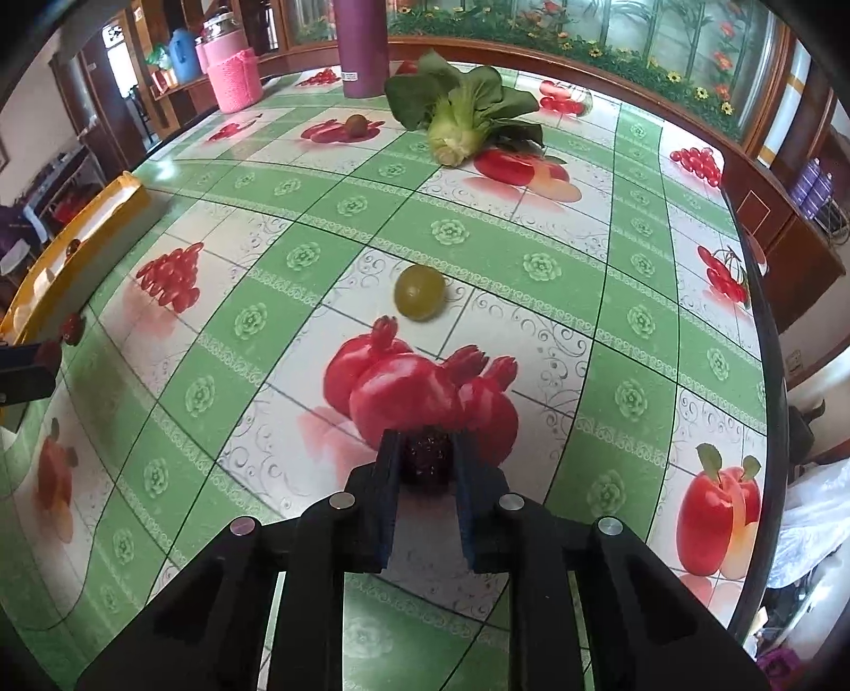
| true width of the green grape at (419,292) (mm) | 24 |
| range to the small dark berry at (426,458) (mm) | 116 |
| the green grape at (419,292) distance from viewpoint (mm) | 142 |
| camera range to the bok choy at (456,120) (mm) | 197 |
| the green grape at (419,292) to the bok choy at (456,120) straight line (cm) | 16.0 |
